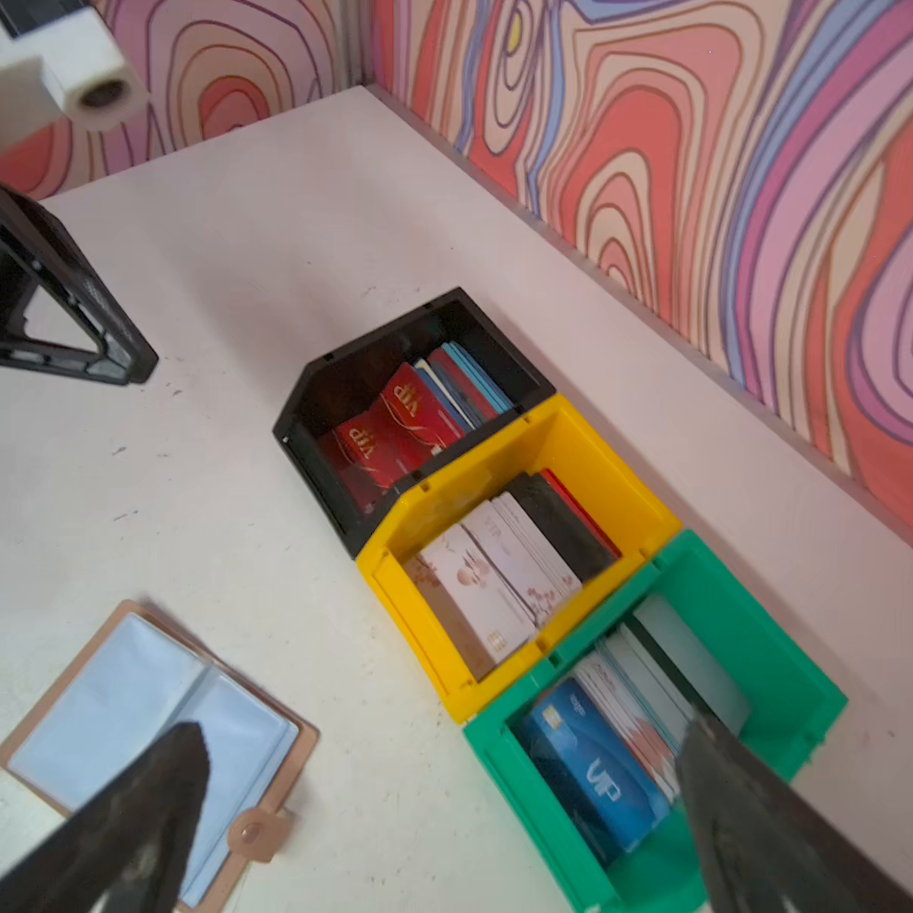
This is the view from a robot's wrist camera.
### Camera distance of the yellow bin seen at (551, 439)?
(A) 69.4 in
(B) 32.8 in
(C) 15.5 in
C

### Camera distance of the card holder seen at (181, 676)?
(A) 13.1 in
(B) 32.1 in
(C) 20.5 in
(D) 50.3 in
A

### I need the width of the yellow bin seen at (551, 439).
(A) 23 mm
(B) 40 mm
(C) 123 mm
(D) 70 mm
C

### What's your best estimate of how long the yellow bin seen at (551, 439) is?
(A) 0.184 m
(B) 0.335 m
A

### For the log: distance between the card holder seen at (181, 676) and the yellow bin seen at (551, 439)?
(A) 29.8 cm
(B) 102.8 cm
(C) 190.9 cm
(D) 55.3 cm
A

